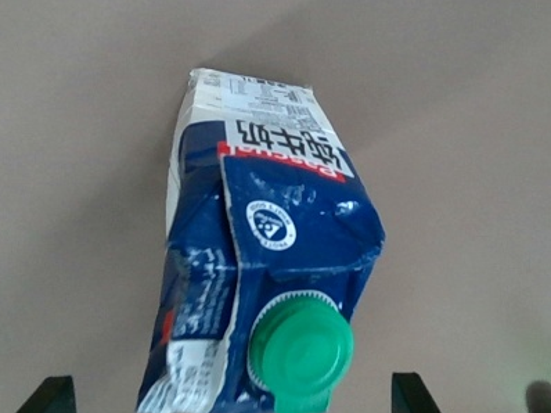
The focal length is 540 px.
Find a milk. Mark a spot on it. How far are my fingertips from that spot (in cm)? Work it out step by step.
Where the fingertips would meet: pixel (233, 383), depth ≈ 16.4 cm
Milk: pixel (266, 255), depth ≈ 15.4 cm
Ahead = object depth - fingertip depth = 15.4 - 16.4 = -1.0 cm
Right of the fingertips ≈ 1.0 cm
Down from the fingertips ≈ -4.0 cm
Total distance = sqrt(ahead^2 + right^2 + down^2) = sqrt((-1.0)^2 + 1.0^2 + (-4.0)^2) = 4.2 cm
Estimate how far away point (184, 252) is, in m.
0.15
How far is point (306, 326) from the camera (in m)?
0.16
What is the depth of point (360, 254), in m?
0.17
